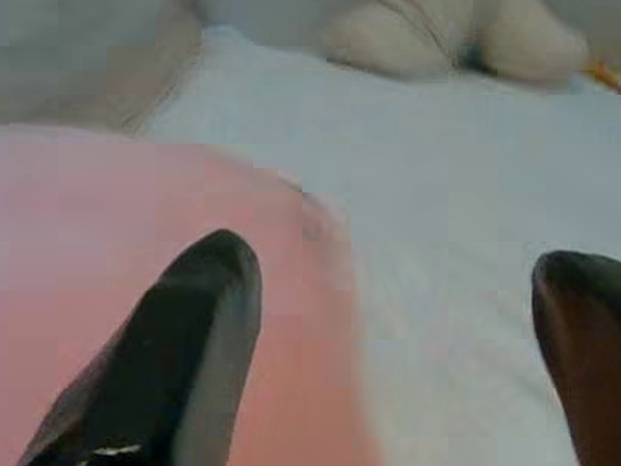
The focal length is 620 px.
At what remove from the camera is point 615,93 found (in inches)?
44.16

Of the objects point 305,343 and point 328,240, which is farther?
point 328,240

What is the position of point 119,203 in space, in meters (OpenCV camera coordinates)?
(-0.072, -0.011, 0.240)

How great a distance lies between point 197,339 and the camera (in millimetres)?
70

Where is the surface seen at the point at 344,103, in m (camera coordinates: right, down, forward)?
(0.047, -0.184, 0.880)

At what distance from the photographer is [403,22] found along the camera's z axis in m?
1.054

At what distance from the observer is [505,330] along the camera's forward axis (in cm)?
42.8

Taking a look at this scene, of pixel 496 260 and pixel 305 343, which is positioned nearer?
pixel 305 343

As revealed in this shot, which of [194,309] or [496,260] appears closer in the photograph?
[194,309]

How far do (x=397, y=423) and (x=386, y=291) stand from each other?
0.432 ft

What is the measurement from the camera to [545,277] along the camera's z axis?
9.9cm

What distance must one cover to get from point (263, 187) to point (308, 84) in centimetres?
66.7

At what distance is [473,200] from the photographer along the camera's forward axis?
62.1 cm

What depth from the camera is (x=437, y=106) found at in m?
0.908

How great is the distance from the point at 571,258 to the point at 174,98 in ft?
2.588

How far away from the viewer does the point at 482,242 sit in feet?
1.785

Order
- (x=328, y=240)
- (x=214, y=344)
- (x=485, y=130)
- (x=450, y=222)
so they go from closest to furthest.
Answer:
(x=214, y=344)
(x=328, y=240)
(x=450, y=222)
(x=485, y=130)

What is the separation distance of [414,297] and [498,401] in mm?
110

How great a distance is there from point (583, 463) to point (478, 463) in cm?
25.9

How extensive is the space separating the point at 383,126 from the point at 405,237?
1.020 feet

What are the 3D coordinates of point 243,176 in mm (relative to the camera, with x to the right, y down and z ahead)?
(-33, -28, 310)

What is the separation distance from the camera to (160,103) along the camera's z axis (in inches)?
31.93

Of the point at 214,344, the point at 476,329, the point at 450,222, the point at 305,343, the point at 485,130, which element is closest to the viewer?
the point at 214,344
